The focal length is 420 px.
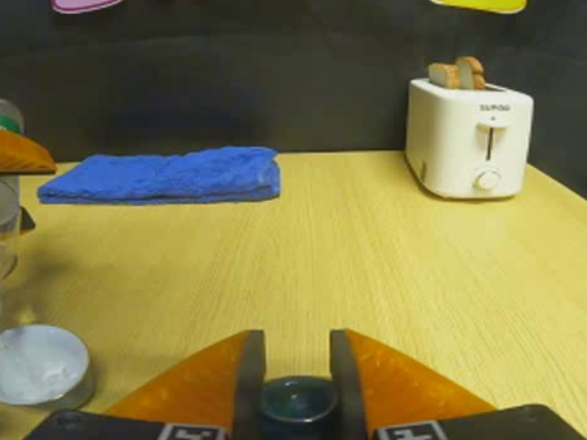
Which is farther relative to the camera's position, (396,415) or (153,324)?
(153,324)

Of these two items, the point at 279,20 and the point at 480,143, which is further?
the point at 279,20

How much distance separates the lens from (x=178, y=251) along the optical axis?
41.5 cm

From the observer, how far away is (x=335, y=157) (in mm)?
677

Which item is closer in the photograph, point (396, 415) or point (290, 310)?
point (396, 415)

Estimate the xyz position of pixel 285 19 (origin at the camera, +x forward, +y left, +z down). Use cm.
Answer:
(53.5, 1.1, -33.5)

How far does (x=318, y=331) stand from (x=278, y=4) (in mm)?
506

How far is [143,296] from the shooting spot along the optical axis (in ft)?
1.10

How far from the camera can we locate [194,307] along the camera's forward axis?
12.80 inches

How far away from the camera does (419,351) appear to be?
10.31 inches

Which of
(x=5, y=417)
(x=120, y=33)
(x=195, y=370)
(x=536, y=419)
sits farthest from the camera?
(x=120, y=33)

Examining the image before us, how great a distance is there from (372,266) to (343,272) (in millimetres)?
29

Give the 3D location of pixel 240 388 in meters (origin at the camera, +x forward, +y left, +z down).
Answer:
(0.103, 0.014, 0.053)

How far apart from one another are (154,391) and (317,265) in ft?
0.94

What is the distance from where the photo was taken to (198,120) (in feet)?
2.07

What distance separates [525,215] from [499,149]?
9.9cm

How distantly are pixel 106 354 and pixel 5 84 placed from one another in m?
0.59

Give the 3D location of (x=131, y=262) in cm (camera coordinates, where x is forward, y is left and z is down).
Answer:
(39.1, 16.4, 5.2)

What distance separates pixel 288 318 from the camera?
309 millimetres

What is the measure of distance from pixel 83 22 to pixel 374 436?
0.68 meters

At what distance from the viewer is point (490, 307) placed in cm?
29.8

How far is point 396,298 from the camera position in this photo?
32.3cm

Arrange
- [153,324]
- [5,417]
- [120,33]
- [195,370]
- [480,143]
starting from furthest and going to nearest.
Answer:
1. [120,33]
2. [480,143]
3. [153,324]
4. [5,417]
5. [195,370]
